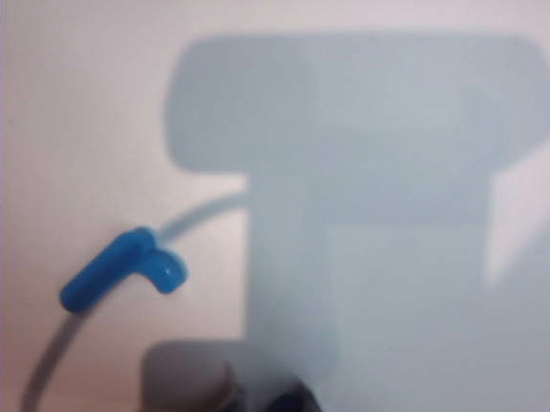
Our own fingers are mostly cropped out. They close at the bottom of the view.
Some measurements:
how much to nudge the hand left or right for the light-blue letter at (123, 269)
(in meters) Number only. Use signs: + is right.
-0.031

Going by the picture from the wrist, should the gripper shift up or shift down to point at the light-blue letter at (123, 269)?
up

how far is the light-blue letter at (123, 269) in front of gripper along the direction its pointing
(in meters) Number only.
0.012

